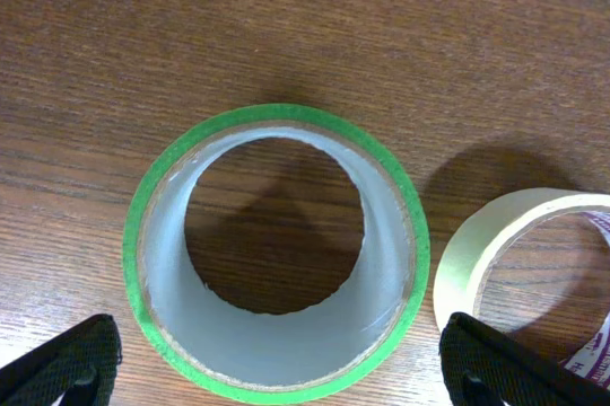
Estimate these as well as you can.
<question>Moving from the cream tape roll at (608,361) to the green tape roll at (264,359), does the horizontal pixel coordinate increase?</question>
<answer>No.</answer>
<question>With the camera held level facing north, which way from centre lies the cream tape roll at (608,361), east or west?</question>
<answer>East.</answer>
